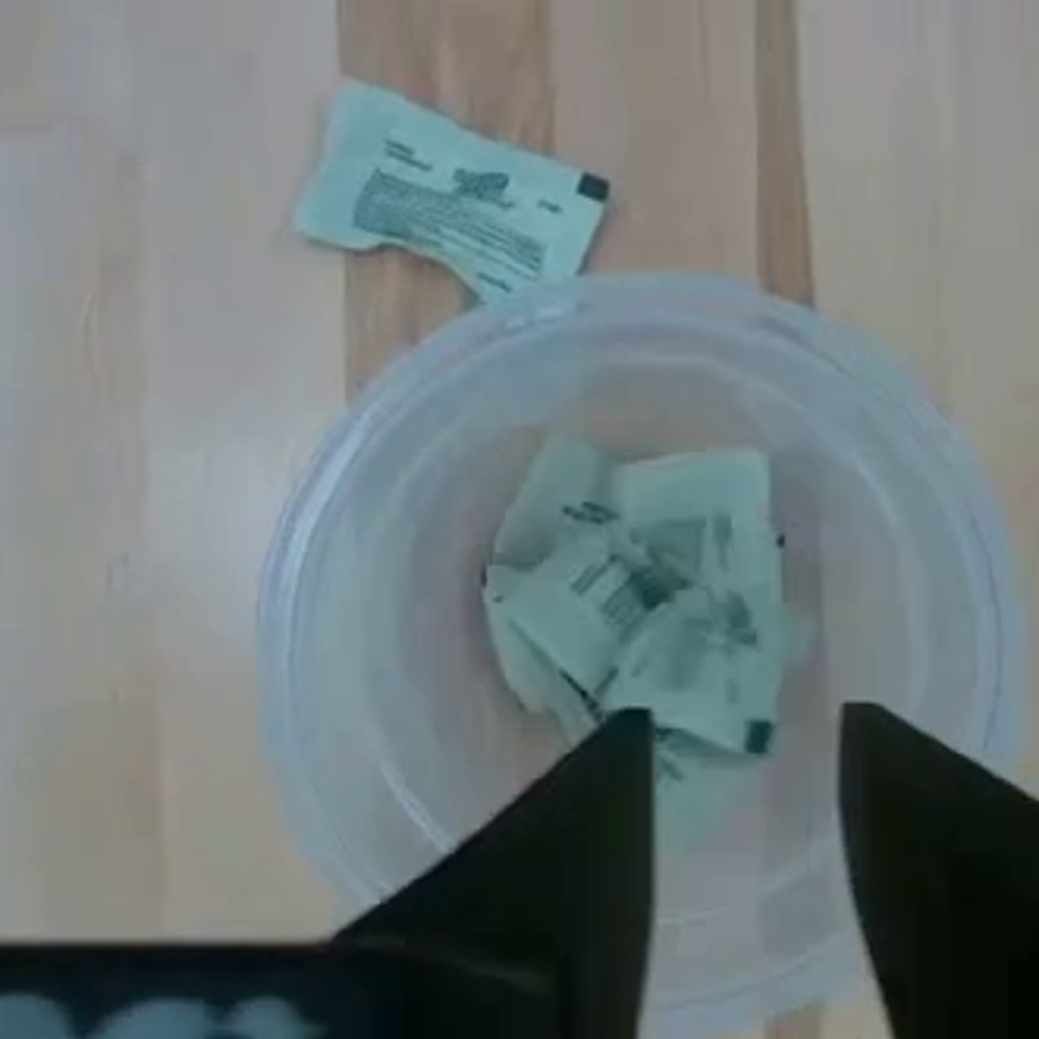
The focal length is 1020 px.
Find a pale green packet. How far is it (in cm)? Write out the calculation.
Location: (422, 186)
Opposite edges: (324, 155), (584, 247)
Size in the image = √((584 - 324)² + (247 - 155)²) = 276 px
Actual size ≈ 6.0 cm
Depth = focal length · actual size / size in the image = 1020 · 6.0 / 276 = 22.2 cm
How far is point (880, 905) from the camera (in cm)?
9.1
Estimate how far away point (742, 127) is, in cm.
22.8
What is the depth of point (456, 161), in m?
0.218
